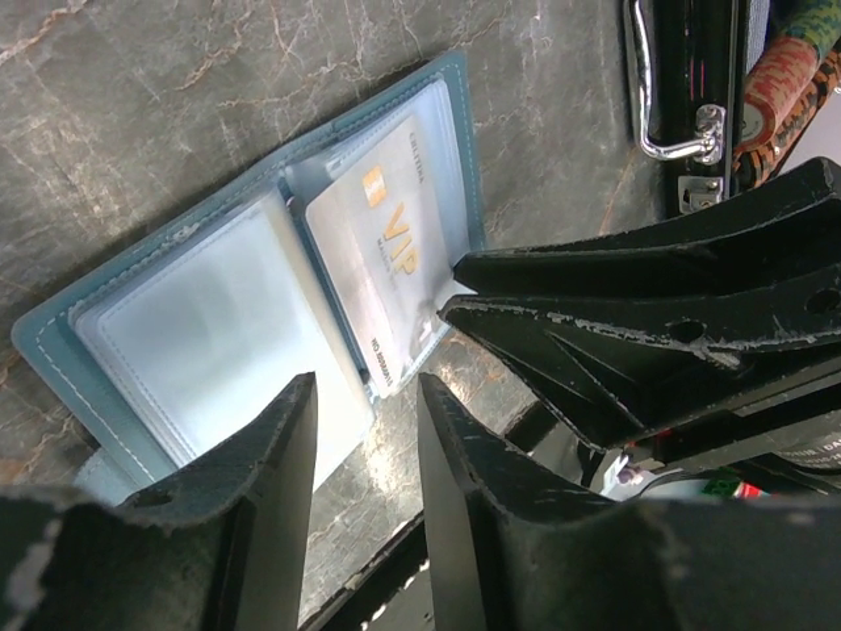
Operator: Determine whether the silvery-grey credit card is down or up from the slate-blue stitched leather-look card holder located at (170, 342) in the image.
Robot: up
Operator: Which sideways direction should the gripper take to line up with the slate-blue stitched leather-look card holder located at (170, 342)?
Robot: left
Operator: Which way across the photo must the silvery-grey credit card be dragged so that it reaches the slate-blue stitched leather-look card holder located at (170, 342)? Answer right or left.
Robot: left
